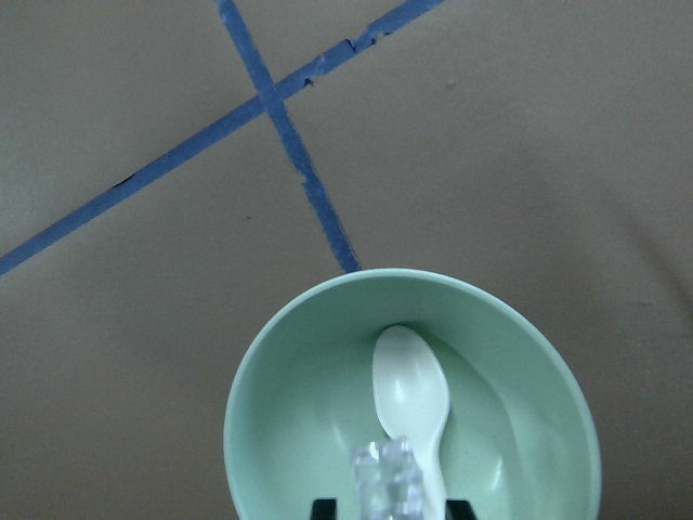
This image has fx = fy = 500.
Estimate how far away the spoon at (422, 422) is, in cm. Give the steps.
True span ≈ 2.8 cm
Edges: (380, 422), (445, 422)
Span in the image = 445 - 380 = 65 px
Depth = focal length · true span / span in the image = 500 · 2.8 / 65 = 21.5 cm
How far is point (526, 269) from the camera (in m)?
0.219
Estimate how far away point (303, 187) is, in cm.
24.8
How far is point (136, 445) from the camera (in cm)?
27.3
